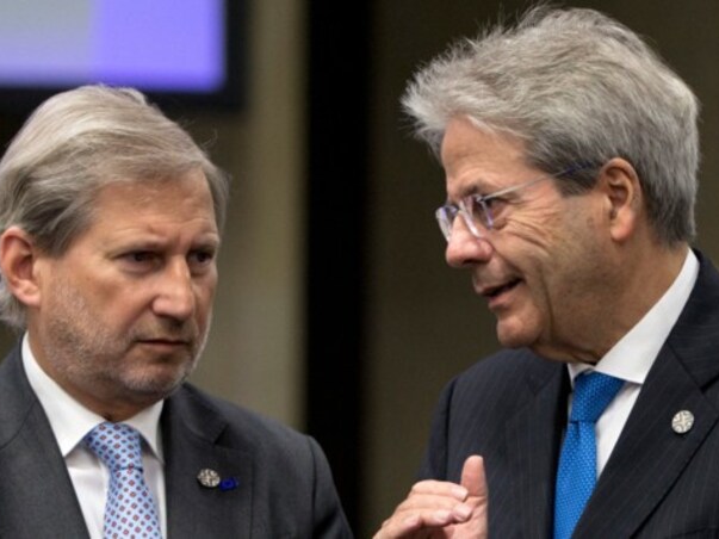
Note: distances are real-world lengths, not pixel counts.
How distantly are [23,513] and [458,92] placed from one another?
111 centimetres

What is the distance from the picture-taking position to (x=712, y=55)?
44.5 ft

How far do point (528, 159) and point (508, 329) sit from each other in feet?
0.99

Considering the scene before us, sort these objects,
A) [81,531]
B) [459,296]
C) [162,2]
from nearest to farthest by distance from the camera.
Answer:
[81,531]
[162,2]
[459,296]

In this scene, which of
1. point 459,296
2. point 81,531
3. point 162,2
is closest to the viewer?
point 81,531

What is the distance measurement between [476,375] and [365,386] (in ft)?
22.2

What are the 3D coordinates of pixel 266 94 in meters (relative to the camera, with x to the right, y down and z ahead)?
(-0.31, -0.58, 13.78)

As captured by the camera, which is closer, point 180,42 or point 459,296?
point 180,42

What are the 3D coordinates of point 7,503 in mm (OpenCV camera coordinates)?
(-591, 394, 7003)

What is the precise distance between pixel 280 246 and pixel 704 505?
7154mm

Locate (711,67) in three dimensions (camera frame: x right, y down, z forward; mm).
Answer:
(1147, -659, 13572)

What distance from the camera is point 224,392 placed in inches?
545

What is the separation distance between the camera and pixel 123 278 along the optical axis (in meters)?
7.11

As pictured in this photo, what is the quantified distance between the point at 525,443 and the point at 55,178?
3.37 feet

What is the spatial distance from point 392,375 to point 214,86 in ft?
7.58

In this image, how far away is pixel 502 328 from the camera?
734 centimetres

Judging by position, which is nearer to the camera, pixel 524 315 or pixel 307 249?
pixel 524 315

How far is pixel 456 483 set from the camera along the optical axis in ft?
24.7

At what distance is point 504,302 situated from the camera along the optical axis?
7.32m

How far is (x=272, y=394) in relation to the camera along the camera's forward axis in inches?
550

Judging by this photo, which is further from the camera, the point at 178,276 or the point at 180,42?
the point at 180,42

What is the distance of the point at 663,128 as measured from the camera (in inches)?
288

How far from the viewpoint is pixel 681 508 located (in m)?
6.92
